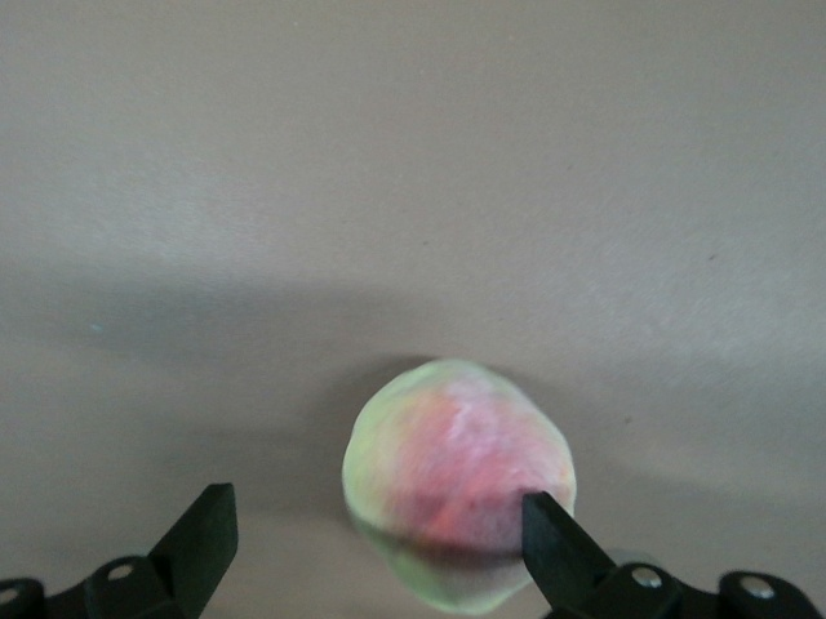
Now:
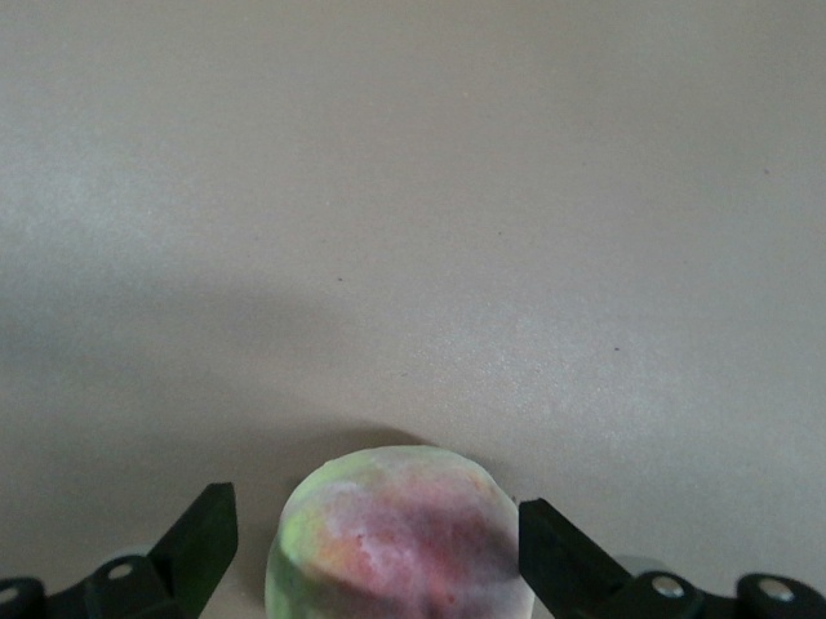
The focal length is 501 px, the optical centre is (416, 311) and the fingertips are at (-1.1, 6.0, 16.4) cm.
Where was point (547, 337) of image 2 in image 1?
[636, 258]
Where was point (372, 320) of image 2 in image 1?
[461, 275]
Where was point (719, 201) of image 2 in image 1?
[808, 79]
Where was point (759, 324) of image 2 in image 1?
out of view
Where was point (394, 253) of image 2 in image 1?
[470, 208]
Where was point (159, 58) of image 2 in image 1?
[232, 81]
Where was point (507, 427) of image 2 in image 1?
[609, 352]
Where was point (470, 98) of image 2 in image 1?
[516, 40]
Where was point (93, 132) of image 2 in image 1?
[194, 160]
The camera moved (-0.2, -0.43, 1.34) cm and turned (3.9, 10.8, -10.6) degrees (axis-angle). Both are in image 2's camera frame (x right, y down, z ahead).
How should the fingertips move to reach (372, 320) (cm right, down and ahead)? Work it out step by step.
Match in image 1: (461, 275)
Lens distortion: small
Corrected for the turn = (461, 275) rotated by (-3.9, -10.8, 10.6) degrees = (369, 309)
Disparity in y = 309 - 320 = -11 px
Pixels from centre = 309 - 311 = -2 px
Depth = (focal length * move down - pixels from centre * move ahead) / disparity = (501 * (-0.43) - (-2) * 1.34) / (-11) = (-215.43 - (-2.68)) / (-11) = -212.75 / (-11) = 19.3 cm
Right of the camera = (x - centre x) * depth / focal length = (372 - 416) * 19.3 / 501 = -1.7 cm
Down from the camera = (y - centre y) * depth / focal length = (320 - 311) * 19.3 / 501 = 0.3 cm
Offset = (right, down, depth) - fingertips = (-1.7, 0.3, 19.3) - (-1.1, 6.0, 16.4) = (-0.6, -5.7, 2.9) cm
Is that point where the fingertips would close? no
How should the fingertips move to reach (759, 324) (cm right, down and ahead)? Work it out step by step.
Match in image 1: out of view, so can't triangulate
Estimated depth: about 20.7 cm
Right of the camera: about 14.4 cm
Down from the camera: about 0.5 cm
Offset = (right, down, depth) - fingertips = (14.4, 0.5, 20.7) - (-1.1, 6.0, 16.4) = (15.5, -5.5, 4.3) cm
Is that point where the fingertips would close? no
